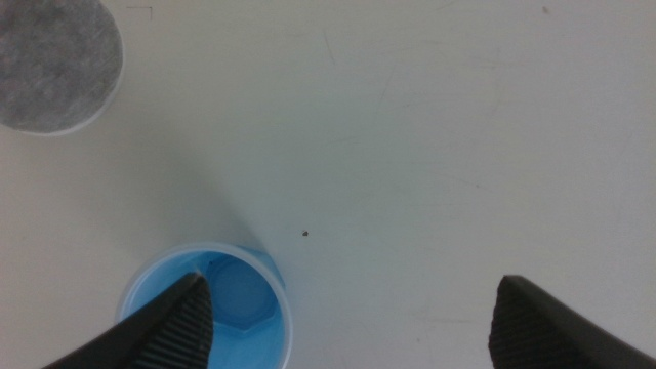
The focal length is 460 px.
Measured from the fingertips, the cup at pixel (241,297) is 15.9 cm away.
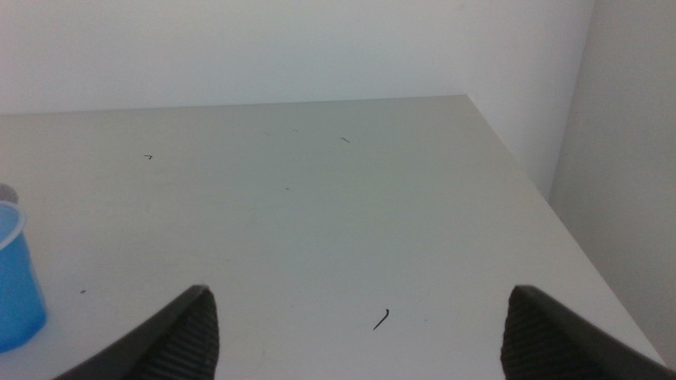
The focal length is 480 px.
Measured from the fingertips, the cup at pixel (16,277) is 26.2 cm away.
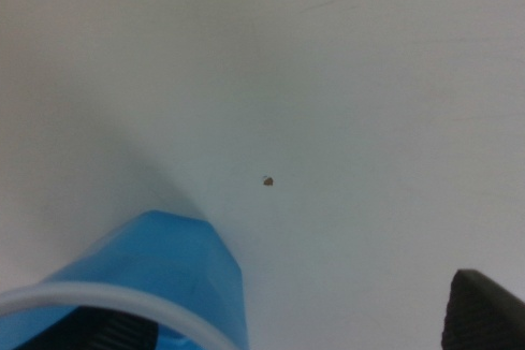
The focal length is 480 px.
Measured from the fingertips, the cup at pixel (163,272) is 4.8 cm away.
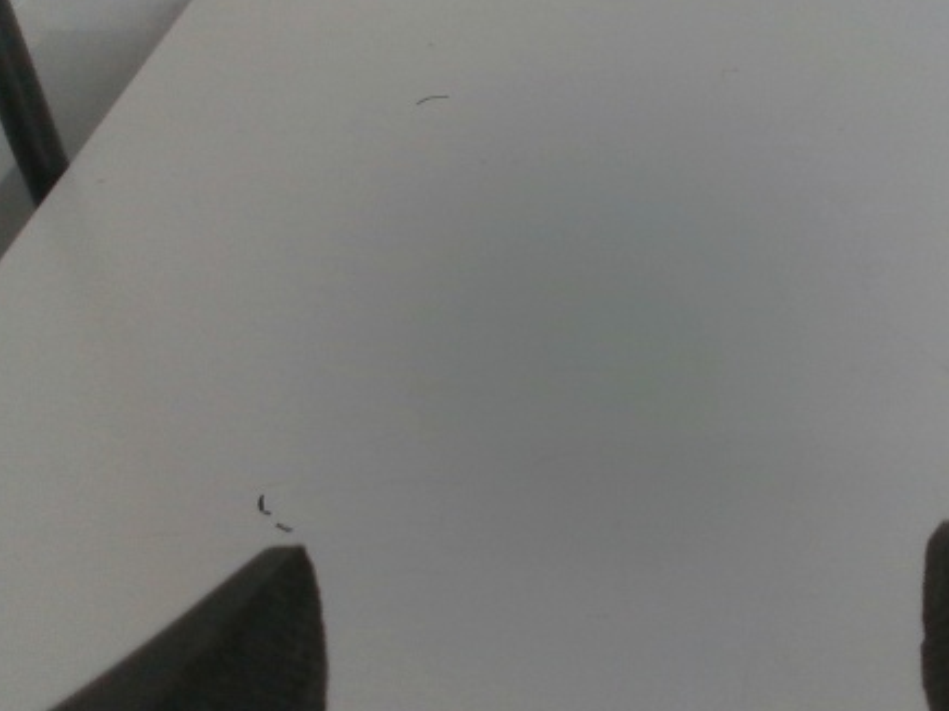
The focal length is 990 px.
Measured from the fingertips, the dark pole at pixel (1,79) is 37.7 cm away.
